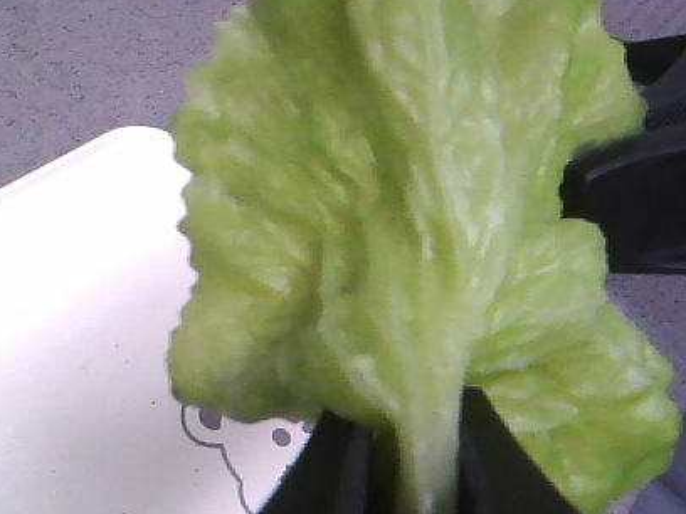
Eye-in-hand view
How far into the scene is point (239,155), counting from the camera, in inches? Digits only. 4.9
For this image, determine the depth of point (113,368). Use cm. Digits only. 44.9
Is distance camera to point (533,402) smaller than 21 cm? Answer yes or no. Yes
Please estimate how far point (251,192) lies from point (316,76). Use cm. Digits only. 2.0
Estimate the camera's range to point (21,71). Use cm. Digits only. 54.3
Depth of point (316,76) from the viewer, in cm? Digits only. 12.4
